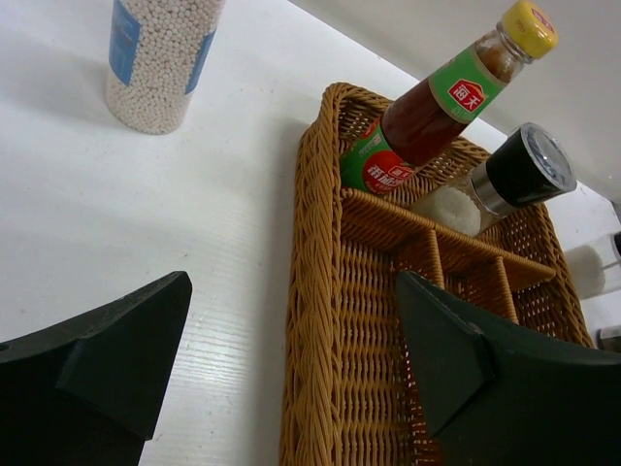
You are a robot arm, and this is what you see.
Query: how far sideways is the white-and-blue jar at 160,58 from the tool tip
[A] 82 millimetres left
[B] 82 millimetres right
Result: [A]
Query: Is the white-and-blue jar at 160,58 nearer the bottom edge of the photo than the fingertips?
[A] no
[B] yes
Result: [A]
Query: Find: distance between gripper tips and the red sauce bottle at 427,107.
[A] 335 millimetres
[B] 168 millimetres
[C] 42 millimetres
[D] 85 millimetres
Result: [B]
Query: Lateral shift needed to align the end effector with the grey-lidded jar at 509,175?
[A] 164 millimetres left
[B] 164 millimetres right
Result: [B]
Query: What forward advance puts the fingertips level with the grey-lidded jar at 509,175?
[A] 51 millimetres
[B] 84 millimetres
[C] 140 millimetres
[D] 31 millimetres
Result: [C]
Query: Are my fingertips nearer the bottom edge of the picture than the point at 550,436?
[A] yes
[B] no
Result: [B]
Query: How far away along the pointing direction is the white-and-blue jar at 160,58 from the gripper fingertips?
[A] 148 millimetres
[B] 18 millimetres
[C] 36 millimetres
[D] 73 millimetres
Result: [A]
